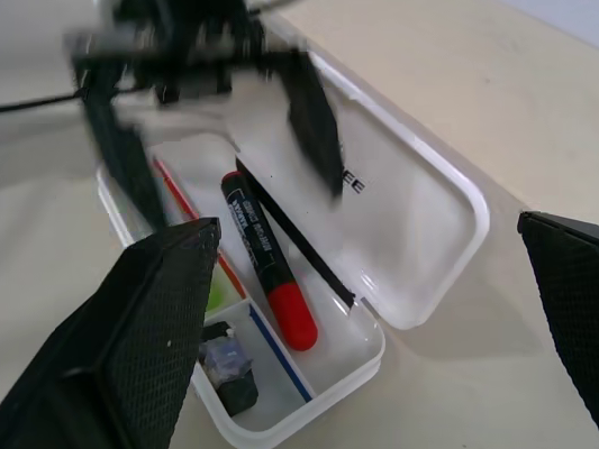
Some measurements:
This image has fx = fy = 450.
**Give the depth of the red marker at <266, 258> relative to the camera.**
The depth of the red marker at <266, 258> is 9.8 inches.

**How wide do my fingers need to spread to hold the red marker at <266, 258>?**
Edge to edge, the red marker at <266, 258> spans 0.7 inches.

